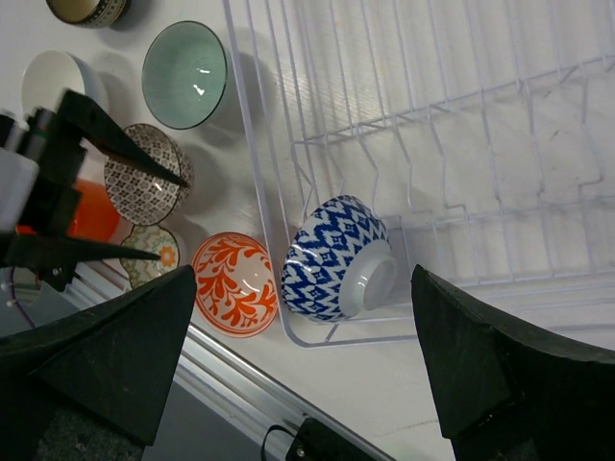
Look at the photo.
### What's the depth of the orange-patterned bowl at (235, 295) in this frame?
a) 44.8 centimetres b) 194.3 centimetres c) 93.3 centimetres
a)

### How wide is the pale teal bowl at (184, 79), for grasping purposes?
a) 6.7 centimetres b) 9.7 centimetres c) 4.6 centimetres
b)

### Estimate how far the pale teal bowl at (184, 79) lies from the blue zigzag bowl at (340, 266) in the physical scene.
a) 21.4 centimetres b) 30.9 centimetres
b)

### which one closer to camera, the blue zigzag bowl at (340, 266) or the white bowl at (54, 72)?
a) the blue zigzag bowl b) the white bowl
a)

### How far from the camera would you say the pale teal bowl at (184, 79) is?
a) 21.0 centimetres b) 4.8 centimetres c) 44.1 centimetres d) 10.0 centimetres
c)

